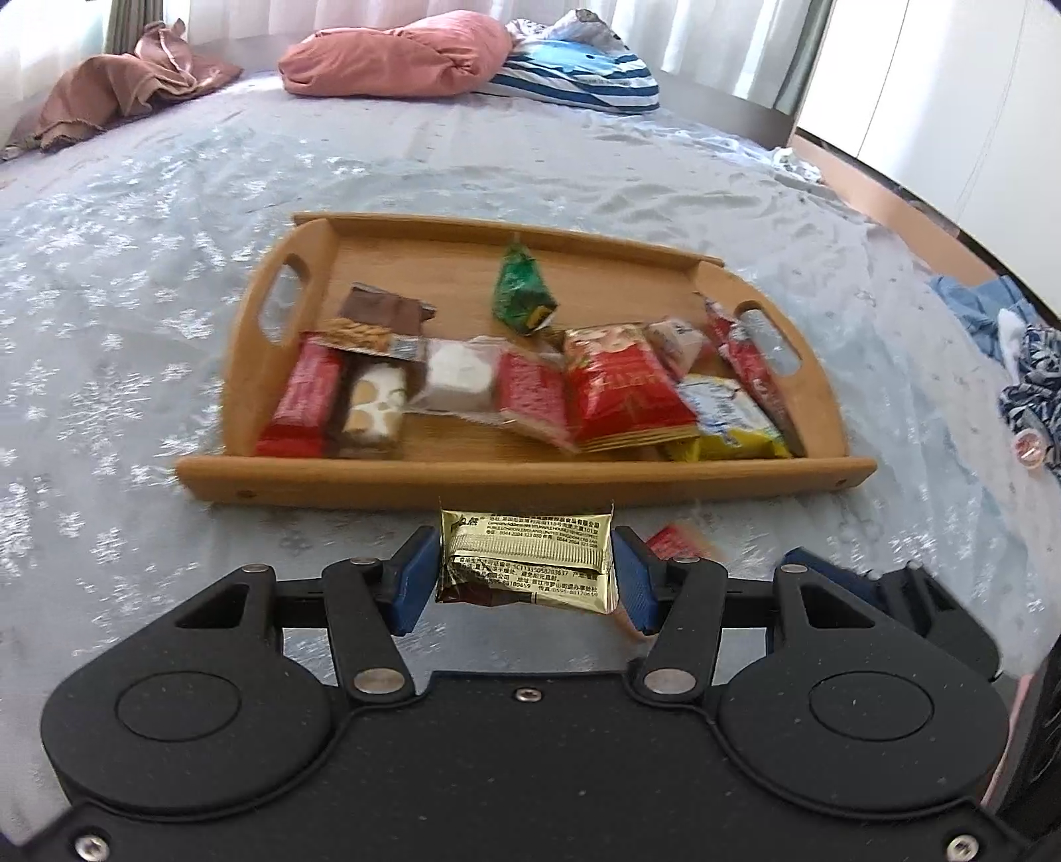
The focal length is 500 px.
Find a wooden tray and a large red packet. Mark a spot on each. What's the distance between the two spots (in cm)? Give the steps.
Wooden tray: at (523, 475), depth ≈ 19.8 cm
Large red packet: at (620, 388), depth ≈ 22.9 cm
Offset in the image plane ≈ 5.8 cm
Depth offset = 22.9 − 19.8 = 3.1 cm
Total distance = √(offset in the image plane² + depth offset²) = √(5.8² + 3.1²) = 6.6 cm
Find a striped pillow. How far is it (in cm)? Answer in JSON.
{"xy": [584, 72], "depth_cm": 102.5}
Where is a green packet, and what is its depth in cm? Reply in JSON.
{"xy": [523, 288], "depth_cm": 27.8}
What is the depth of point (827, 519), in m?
0.25
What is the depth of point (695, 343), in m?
0.29
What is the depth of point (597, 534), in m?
0.15
